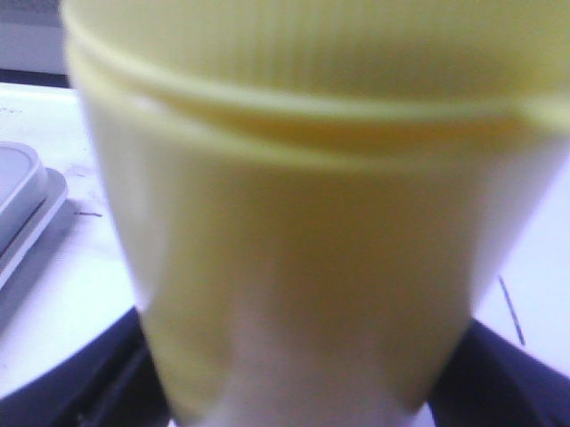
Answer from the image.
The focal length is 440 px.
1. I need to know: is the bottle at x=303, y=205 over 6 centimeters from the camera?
yes
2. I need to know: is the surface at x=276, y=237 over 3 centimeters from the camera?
yes
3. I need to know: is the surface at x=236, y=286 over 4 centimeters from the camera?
yes
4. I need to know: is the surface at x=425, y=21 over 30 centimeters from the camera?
no
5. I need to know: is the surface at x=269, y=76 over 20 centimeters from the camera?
no
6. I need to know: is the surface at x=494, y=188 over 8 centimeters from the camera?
yes
